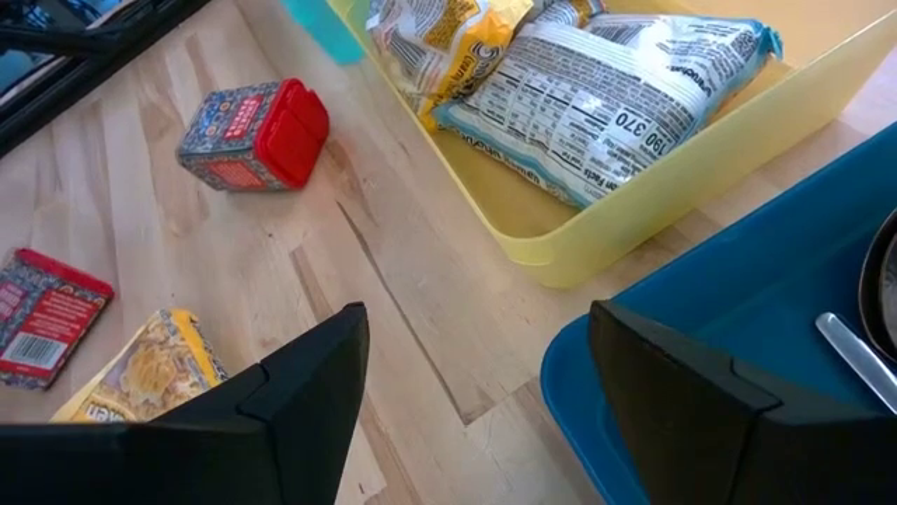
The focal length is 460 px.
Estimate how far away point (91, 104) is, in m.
0.510
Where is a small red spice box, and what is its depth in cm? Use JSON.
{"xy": [250, 147], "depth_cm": 28.1}
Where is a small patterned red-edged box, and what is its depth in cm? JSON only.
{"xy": [53, 299], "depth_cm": 30.1}
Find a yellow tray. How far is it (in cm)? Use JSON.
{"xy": [562, 243], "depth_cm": 16.4}
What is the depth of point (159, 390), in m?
0.225
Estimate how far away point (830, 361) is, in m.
0.166
